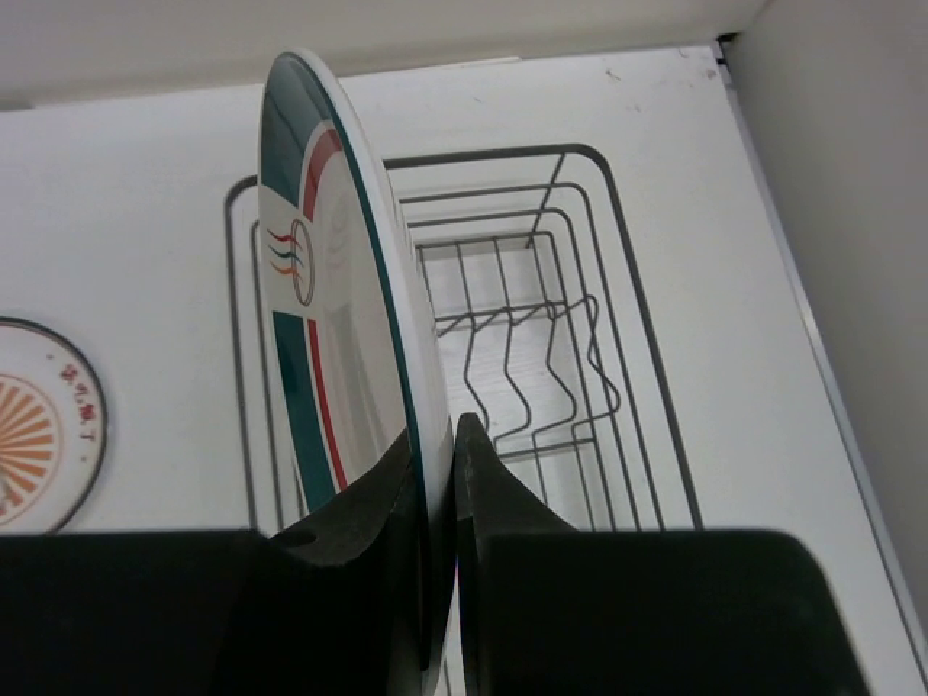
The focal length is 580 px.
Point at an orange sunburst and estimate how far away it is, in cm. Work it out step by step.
Pixel: (31, 445)
Opposite edges: (30, 384), (30, 505)
Apparent span = 505 - 384 = 121 px
Real span ≈ 8.6 cm
Distance = focal length × real span / apparent span = 580 × 8.6 / 121 = 41.2 cm
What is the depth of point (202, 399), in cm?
42.6
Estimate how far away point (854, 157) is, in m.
0.469
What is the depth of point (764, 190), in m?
0.533
